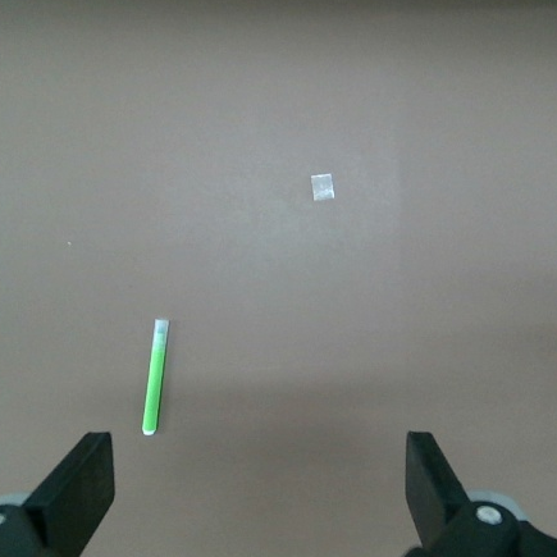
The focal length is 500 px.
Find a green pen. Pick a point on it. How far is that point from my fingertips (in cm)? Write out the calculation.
Where the fingertips would meet: at (260, 442), depth ≈ 16.4 cm
Green pen: at (154, 378), depth ≈ 56.8 cm
Ahead = object depth - fingertip depth = 56.8 - 16.4 = 40.4 cm
Right of the fingertips ≈ -14.8 cm
Down from the fingertips ≈ 7.9 cm
Straight-line distance = √(ahead² + right² + down²) = √(40.4² + (-14.8)² + 7.9²) = 43.7 cm
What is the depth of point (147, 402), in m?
0.57
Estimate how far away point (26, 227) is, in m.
0.57
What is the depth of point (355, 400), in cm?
58.2
